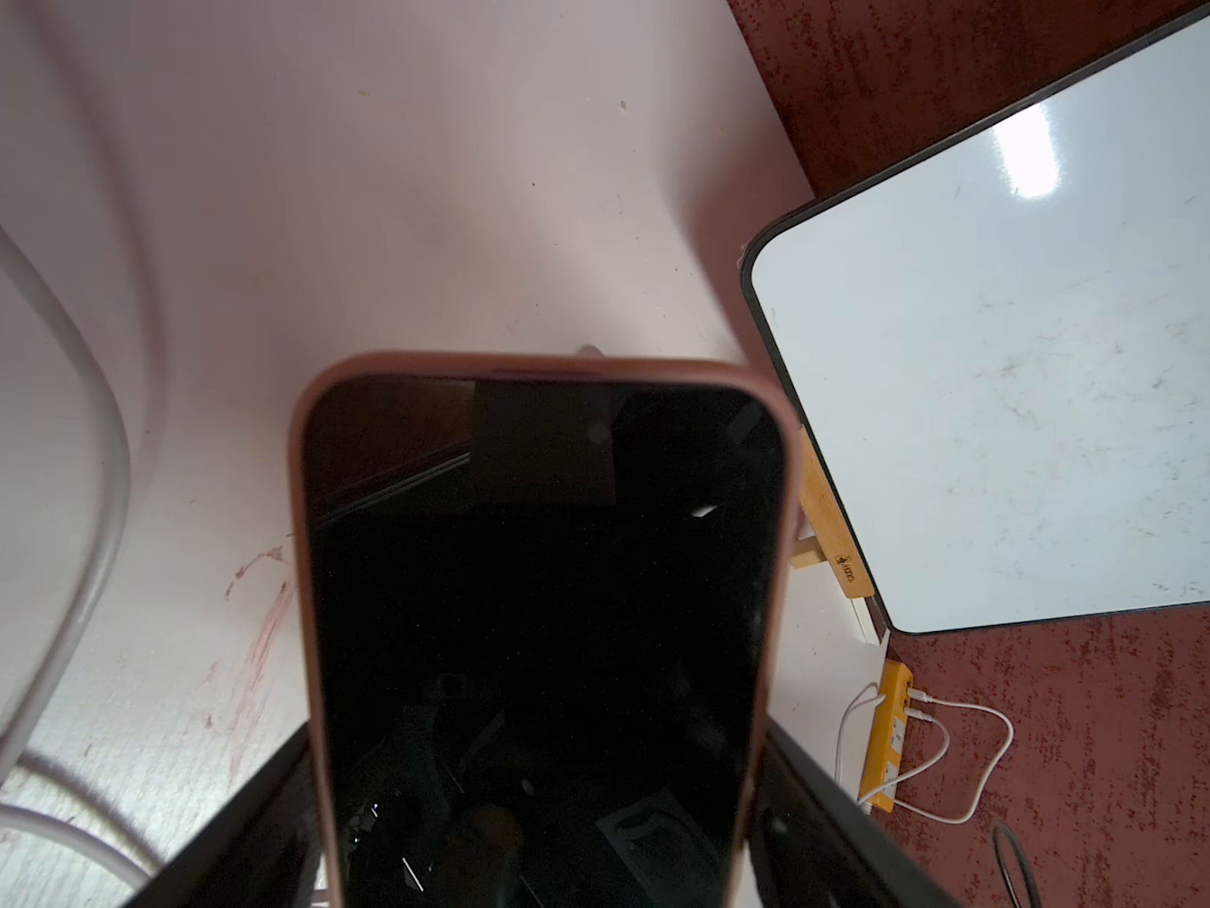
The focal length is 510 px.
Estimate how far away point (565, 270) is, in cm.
25.0
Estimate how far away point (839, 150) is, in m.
0.421
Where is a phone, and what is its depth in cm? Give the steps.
Position in the image: (476, 754)
Edges: (303, 630), (777, 630)
Size in pixels = 777 - 303 = 474 px
Physical size ≈ 7.3 cm
Depth = focal length × physical size / size in pixels = 510 × 7.3 / 474 = 7.9 cm
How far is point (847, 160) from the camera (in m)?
0.427
